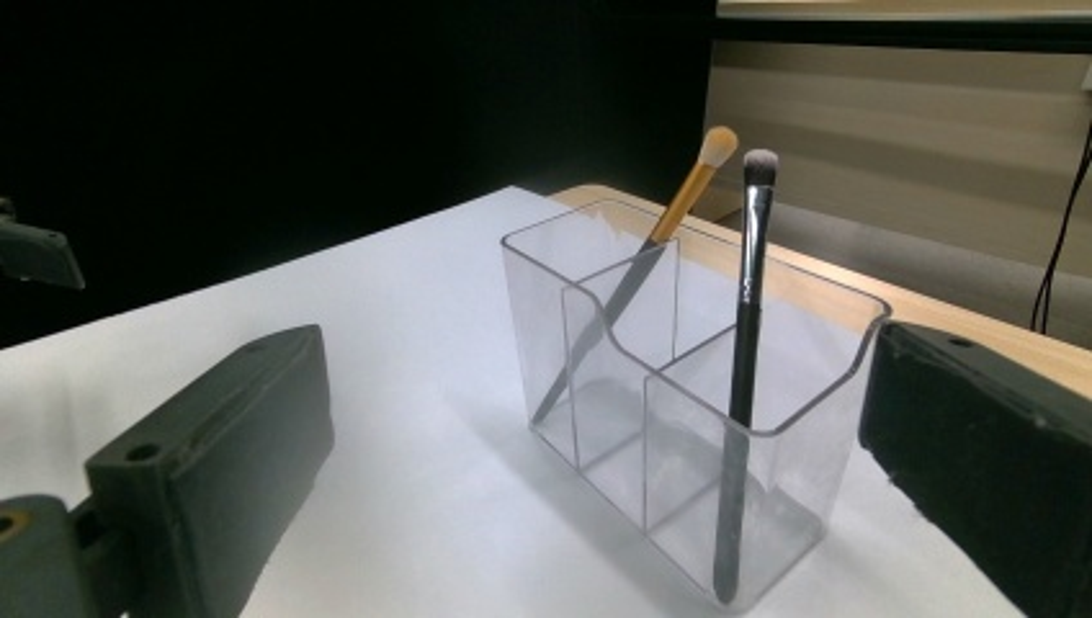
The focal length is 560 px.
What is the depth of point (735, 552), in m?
0.174
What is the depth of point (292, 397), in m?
0.072
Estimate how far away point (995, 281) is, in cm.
132.2
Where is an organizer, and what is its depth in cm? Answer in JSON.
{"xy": [722, 485], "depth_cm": 16.2}
